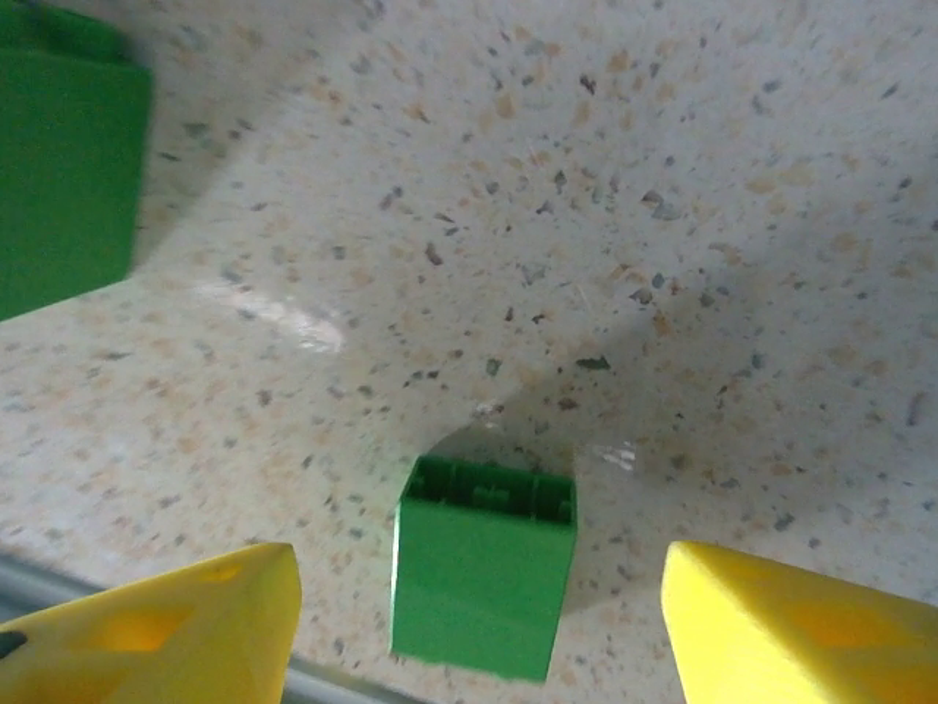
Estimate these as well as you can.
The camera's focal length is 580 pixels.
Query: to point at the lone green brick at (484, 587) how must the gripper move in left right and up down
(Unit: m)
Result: 0.001 m right, then 0.011 m down
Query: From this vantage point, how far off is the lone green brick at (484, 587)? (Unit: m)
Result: ~0.104 m
